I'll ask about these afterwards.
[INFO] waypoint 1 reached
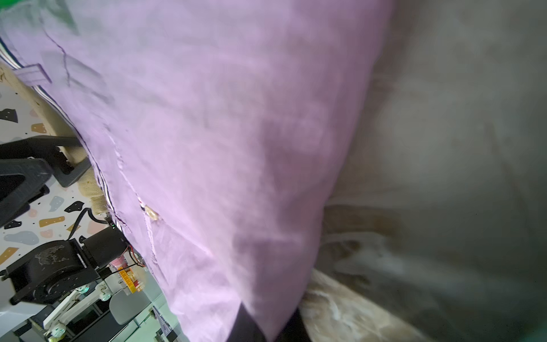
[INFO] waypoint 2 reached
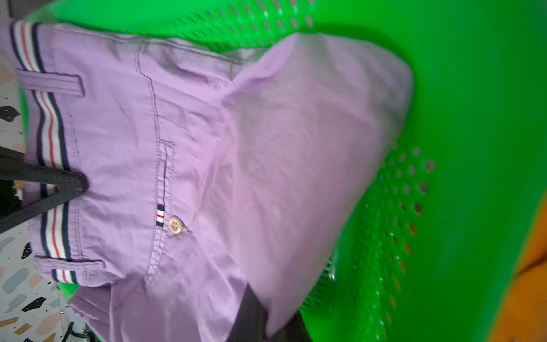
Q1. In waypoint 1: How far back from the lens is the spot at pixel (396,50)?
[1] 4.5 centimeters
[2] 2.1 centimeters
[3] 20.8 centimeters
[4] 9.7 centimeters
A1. [1] 4.5 centimeters

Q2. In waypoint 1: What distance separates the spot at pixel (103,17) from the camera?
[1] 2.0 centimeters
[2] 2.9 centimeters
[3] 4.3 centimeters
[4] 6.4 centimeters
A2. [4] 6.4 centimeters

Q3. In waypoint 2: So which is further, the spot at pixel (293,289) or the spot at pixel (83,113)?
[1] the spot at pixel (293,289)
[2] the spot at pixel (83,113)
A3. [2] the spot at pixel (83,113)

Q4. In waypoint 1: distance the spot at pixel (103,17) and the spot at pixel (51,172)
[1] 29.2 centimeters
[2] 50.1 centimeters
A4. [1] 29.2 centimeters

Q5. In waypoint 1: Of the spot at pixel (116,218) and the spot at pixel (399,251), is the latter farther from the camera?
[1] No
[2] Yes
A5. [1] No

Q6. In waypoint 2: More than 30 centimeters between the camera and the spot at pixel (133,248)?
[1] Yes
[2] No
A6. [2] No

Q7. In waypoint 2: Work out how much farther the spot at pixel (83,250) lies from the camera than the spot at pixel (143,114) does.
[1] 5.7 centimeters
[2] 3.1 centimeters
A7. [2] 3.1 centimeters

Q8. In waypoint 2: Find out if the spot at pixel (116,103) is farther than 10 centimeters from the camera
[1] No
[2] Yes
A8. [2] Yes

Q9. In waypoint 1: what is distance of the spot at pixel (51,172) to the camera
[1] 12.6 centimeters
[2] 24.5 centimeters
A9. [2] 24.5 centimeters

